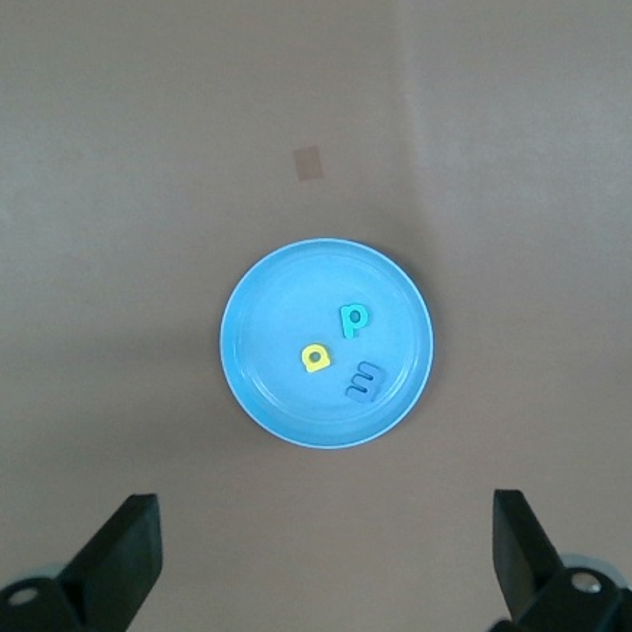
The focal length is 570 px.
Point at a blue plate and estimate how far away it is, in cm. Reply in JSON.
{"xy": [257, 371], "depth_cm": 54.1}
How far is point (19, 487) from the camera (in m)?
0.566
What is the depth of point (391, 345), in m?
0.539
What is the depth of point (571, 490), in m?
0.559
